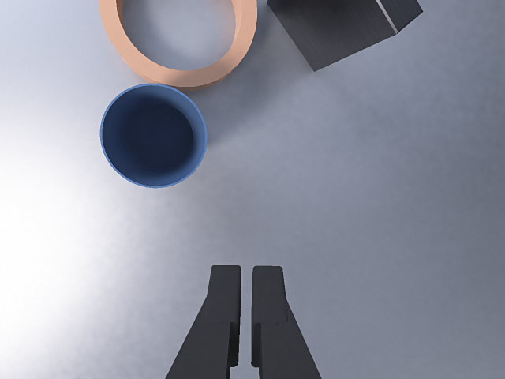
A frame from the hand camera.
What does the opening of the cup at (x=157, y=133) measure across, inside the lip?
About 5 centimeters.
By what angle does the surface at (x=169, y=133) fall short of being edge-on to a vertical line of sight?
About 90 degrees.
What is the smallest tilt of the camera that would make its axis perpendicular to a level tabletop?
About 15 degrees.
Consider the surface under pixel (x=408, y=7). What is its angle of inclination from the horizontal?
About 0 degrees.
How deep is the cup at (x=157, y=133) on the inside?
About 7 centimeters.
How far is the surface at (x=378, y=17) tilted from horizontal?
About 90 degrees.
